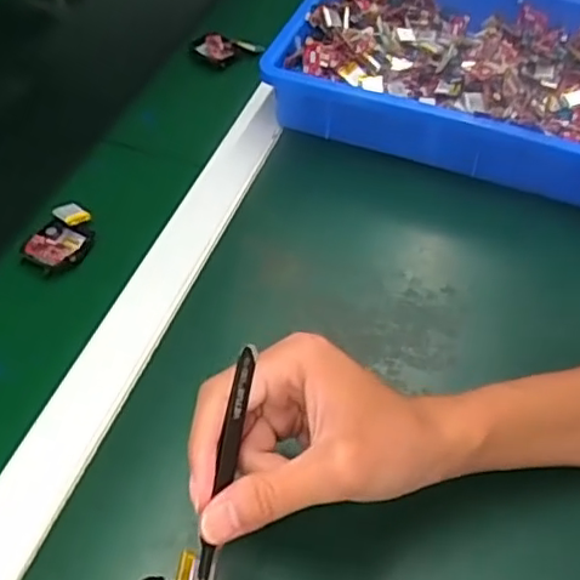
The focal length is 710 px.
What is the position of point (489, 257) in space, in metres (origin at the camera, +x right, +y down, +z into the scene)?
(0.153, -0.025, 0.534)

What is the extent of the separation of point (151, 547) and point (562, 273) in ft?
1.102

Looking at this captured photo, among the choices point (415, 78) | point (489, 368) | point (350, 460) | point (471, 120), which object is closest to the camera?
point (350, 460)

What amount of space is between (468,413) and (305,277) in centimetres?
18.9

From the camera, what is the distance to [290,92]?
0.569 meters

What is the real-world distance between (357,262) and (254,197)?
3.98 inches

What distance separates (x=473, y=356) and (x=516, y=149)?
0.571 ft

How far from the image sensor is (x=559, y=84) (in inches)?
24.15

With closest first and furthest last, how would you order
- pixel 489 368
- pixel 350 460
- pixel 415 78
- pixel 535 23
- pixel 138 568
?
1. pixel 350 460
2. pixel 138 568
3. pixel 489 368
4. pixel 415 78
5. pixel 535 23

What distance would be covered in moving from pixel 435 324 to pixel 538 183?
6.35 inches

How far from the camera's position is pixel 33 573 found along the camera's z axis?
37.6cm

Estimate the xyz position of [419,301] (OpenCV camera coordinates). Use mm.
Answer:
(91, 8, 495)

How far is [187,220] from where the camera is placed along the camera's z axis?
541 mm

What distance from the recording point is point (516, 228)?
0.551m

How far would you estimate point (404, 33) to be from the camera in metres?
0.642

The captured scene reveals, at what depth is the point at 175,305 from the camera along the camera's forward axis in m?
0.502

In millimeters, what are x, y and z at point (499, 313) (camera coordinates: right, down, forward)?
(144, 16, 483)

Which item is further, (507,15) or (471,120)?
(507,15)

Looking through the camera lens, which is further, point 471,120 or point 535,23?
point 535,23

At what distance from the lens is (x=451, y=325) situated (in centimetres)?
47.9

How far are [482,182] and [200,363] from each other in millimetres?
279

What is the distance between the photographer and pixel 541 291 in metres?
0.500

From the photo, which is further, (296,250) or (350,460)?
(296,250)
